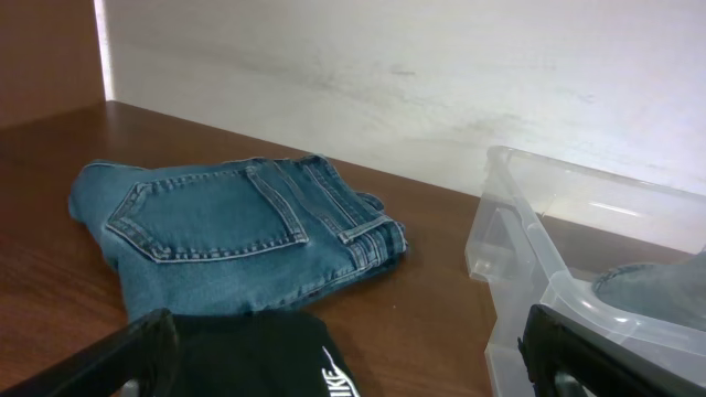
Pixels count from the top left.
1. Range to the spot at x=635, y=54?
(A) 49.0 cm (B) 14.0 cm (C) 26.2 cm
(A) 49.0 cm
2. depth of the spot at x=175, y=77
(A) 38.4 cm (B) 63.3 cm (C) 23.3 cm
(B) 63.3 cm
3. Find the distance between the spot at x=335, y=336 and the camera.
(A) 30.9 cm (B) 53.0 cm
(A) 30.9 cm
4. Tell me if the spot at x=128, y=139 is farther away than the spot at x=606, y=270.
(A) Yes (B) No
(A) Yes
5. Which of the spot at x=33, y=315 and the spot at x=579, y=194 is the camera farther from?
(A) the spot at x=579, y=194 (B) the spot at x=33, y=315
(A) the spot at x=579, y=194
